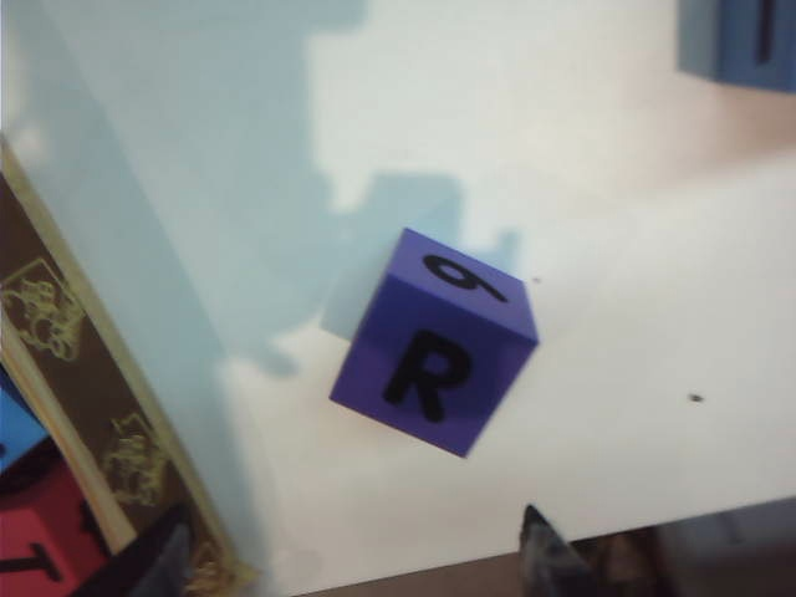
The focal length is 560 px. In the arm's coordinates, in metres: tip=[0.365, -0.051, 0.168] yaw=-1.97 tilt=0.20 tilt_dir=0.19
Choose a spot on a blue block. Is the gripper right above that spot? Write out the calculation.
Blue block: pixel (20, 429)
Where the gripper would land: (409, 334)
Error right in the picture ~ -0.141 m
Error up in the picture ~ -0.051 m
Picture right, in the arm's axes = (cos(yaw), sin(yaw)) = (cos(-1.97), sin(-1.97)) = (-0.389, -0.921)
Picture up, in the arm's axes = (-sin(yaw), cos(yaw)) = (0.921, -0.389)
Move = error right * picture right + error up * picture up = -0.141 * (-0.389, -0.921) + (-0.051) * (0.921, -0.389) = (0.008, 0.150) m
Target = tip + move = (0.365, -0.051) + (0.008, 0.150) = (0.373, 0.099) m
Distance to move = sqrt(0.008**2 + 0.150**2) = 0.150 m
Lined up (within 0.02 m)? 0.150 >= 0.02, so no
